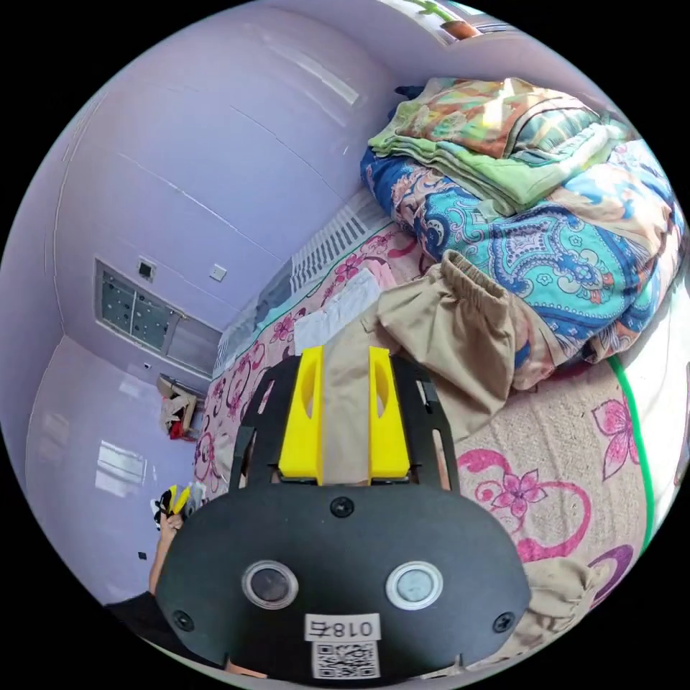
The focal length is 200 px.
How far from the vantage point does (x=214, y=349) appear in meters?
1.547

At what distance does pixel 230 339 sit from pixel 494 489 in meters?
1.374

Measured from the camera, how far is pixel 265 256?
40.44 inches

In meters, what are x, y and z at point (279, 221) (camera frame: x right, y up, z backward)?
(-0.356, 0.673, -0.893)

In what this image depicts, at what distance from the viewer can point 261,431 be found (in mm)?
70

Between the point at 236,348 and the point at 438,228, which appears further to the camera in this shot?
the point at 236,348

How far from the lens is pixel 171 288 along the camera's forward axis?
3.343ft

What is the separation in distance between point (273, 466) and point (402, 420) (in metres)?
0.051

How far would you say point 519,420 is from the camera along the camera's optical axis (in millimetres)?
174

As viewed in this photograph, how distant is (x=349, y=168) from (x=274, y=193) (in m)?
0.386

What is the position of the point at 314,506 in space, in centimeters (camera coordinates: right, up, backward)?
(-0.9, -4.1, -4.4)

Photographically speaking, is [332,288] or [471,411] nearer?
[471,411]

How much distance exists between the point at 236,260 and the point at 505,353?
1.276 m

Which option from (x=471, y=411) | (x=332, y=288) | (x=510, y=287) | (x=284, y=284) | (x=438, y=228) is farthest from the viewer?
(x=284, y=284)

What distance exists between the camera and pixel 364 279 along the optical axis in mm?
448

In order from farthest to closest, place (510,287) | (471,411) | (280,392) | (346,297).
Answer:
(346,297) > (471,411) > (510,287) > (280,392)

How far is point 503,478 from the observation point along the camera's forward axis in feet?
0.521

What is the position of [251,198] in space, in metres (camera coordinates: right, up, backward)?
(-0.477, 0.759, -0.772)

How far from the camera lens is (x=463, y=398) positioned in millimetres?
218

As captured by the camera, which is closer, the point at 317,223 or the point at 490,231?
the point at 490,231

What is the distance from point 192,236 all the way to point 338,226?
830 mm

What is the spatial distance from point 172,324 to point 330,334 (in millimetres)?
1578

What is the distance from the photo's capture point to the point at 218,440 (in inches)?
26.77
